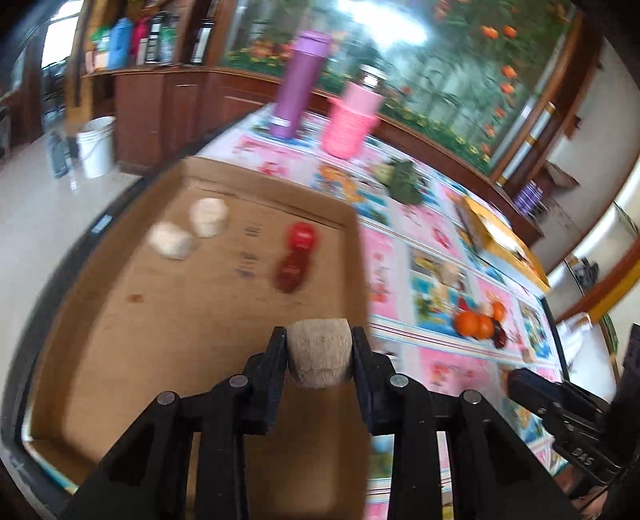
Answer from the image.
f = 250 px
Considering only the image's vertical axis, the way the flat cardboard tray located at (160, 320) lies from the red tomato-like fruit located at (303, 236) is down.
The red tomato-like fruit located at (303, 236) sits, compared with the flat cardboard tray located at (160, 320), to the right in the photo.
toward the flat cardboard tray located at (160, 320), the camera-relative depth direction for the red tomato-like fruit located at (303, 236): closer
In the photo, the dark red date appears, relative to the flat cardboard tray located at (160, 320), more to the right.
